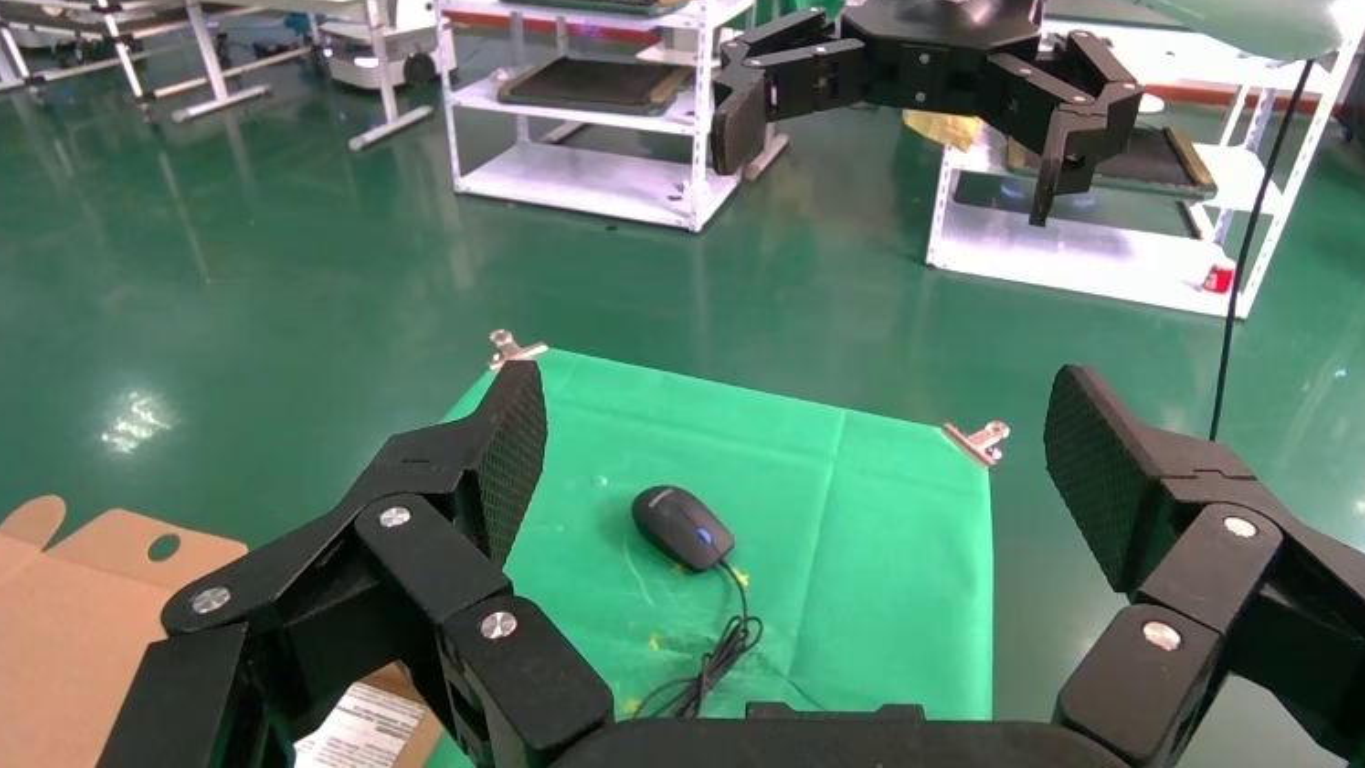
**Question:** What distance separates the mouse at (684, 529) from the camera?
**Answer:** About 69.2cm.

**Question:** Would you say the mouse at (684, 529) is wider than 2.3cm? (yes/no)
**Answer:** Yes.

